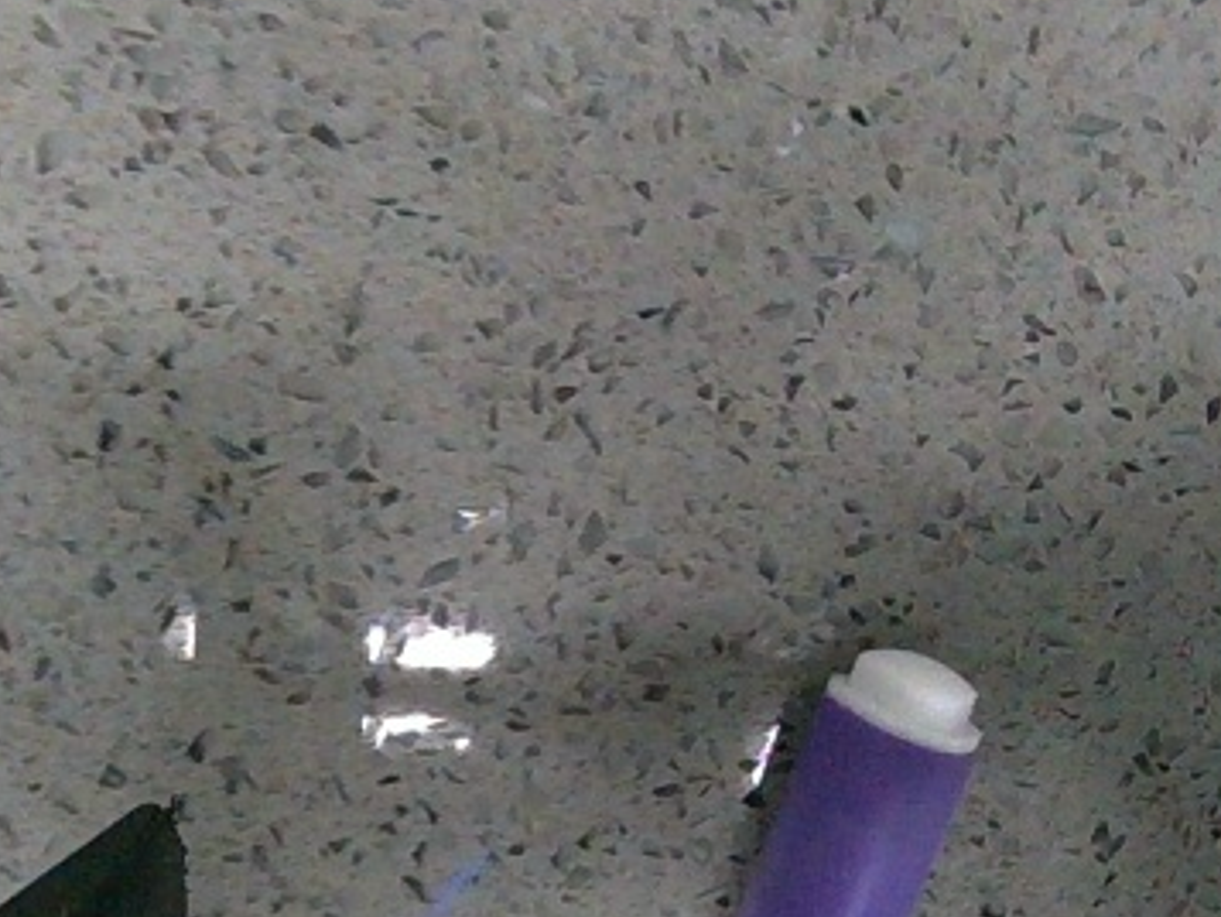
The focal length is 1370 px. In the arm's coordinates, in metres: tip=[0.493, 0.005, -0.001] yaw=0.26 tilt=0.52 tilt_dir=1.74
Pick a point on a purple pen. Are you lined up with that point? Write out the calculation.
Purple pen: pixel (884, 768)
Spot straight below the gripper: (681, 779)
Offset right in the image ≈ 0.016 m
Offset up in the image ≈ 0.003 m
Image right, in the arm's axes = (cos(yaw), sin(yaw)) = (cos(0.26), sin(0.26)) = (0.966, 0.257)
Image up, in the arm's axes = (-sin(yaw), cos(yaw)) = (-0.257, 0.966)
Move = offset right × image right + offset up × image up = 0.016 × (0.966, 0.257) + 0.003 × (-0.257, 0.966) = (0.015, 0.007) m
Goal = tip + move = (0.493, 0.005) + (0.015, 0.007) = (0.508, 0.012) m
Distance to move = √(0.015² + 0.007²) = 0.017 m
Lined up (within 0.02 m)? 0.017 < 0.02, so yes
